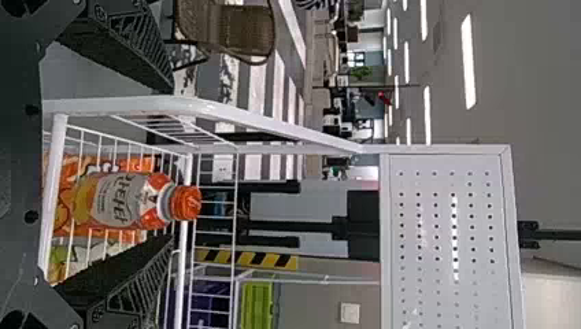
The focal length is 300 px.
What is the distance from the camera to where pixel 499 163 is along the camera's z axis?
0.481 m

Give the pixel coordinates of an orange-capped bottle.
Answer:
[124,199]
